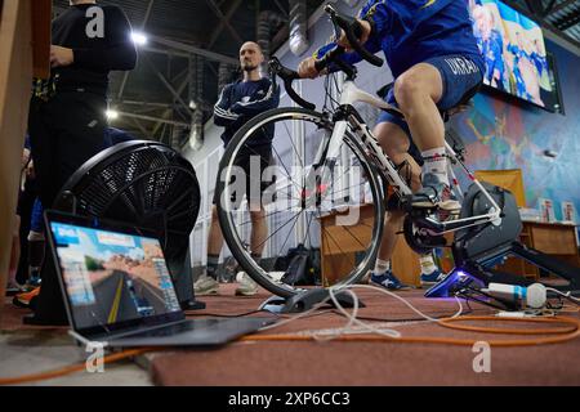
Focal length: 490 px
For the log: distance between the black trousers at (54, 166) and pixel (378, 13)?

approximately 4.6 ft

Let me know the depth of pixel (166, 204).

approximately 5.1 ft

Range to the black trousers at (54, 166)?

approximately 6.2 ft

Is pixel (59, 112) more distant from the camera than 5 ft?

yes

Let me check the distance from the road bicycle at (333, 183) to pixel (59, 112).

approximately 3.6 ft

